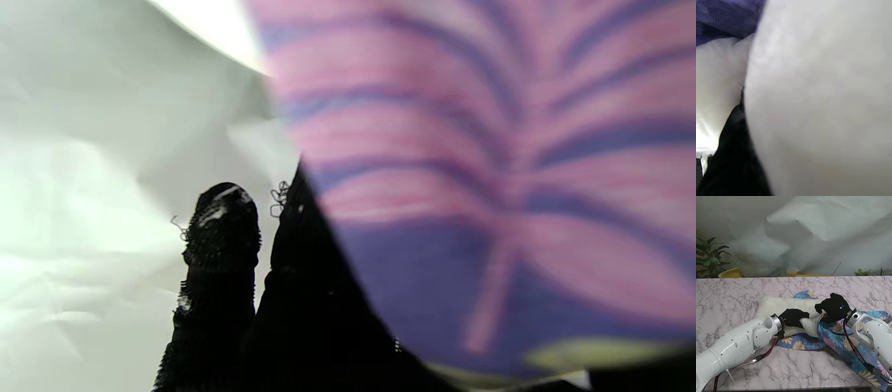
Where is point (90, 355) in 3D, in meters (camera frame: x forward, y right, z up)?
(0.571, -0.490, -0.307)

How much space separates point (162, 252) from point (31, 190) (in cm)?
25.0

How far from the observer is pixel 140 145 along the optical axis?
49.9 centimetres

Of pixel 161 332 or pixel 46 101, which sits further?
pixel 161 332

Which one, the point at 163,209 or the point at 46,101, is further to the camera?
the point at 163,209

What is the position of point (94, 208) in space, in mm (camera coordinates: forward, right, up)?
(487, -407, -17)

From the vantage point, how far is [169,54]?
1.628 ft

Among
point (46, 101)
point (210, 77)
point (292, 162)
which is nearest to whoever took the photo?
point (46, 101)

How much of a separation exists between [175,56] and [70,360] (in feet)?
1.945

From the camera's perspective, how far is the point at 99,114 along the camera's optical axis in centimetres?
44.1

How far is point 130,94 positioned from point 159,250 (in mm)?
310

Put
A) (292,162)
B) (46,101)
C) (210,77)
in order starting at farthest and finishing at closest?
(292,162), (210,77), (46,101)

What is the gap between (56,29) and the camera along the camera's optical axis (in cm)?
39.0

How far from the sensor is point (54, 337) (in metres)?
0.525

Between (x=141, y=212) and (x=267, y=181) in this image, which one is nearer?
(x=141, y=212)

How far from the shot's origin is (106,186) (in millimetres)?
480

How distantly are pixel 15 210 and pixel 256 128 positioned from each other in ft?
1.425

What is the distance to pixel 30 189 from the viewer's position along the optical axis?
0.414 meters

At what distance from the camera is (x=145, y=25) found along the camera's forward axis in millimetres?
460

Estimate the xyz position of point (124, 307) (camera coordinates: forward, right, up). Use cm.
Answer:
(60.0, -44.1, -22.1)

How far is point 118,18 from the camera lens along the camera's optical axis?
17.08 inches

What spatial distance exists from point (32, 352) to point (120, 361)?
14.5 cm

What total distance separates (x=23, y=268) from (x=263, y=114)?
51.0 centimetres
